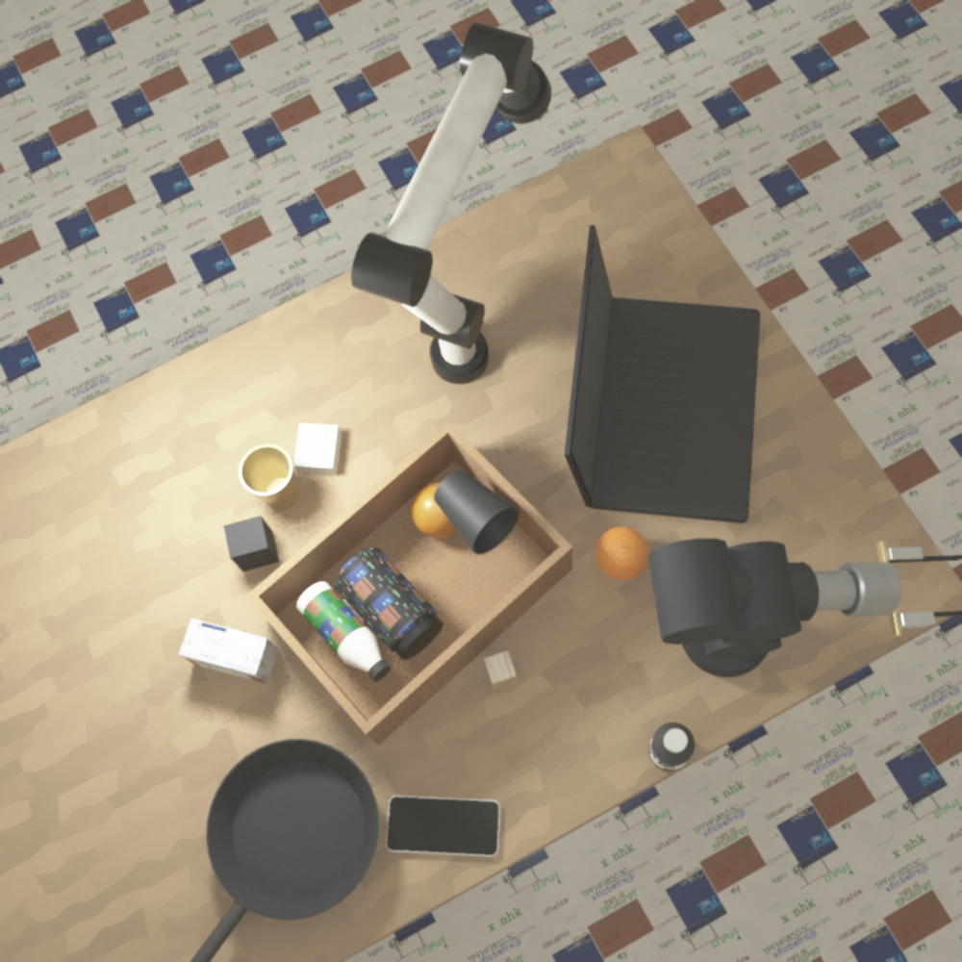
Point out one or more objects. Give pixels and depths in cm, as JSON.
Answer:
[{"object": "cup", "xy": [269, 475], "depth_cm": 188.2}, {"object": "box", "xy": [229, 650], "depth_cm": 174.3}]

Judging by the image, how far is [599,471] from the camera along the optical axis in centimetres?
185.9

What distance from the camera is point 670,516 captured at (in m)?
1.84

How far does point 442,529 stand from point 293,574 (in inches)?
8.76

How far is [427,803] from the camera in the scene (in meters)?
1.72

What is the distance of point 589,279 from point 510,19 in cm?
141.9

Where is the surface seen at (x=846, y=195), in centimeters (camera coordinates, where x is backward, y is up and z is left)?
(-268.4, 62.2, -79.6)

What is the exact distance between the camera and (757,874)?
2237 millimetres

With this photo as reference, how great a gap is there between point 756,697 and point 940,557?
319 millimetres

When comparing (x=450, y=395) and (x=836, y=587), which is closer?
(x=836, y=587)

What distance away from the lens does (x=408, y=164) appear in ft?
9.14

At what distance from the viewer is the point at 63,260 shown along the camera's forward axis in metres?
2.76

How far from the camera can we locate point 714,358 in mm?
1908

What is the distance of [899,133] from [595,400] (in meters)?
1.34

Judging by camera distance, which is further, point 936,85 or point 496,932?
point 936,85

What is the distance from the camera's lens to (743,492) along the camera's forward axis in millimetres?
1834

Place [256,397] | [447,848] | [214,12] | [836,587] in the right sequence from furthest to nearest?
[214,12] → [256,397] → [447,848] → [836,587]

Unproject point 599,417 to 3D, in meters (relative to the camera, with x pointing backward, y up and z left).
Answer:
(-1.885, 0.098, -0.182)
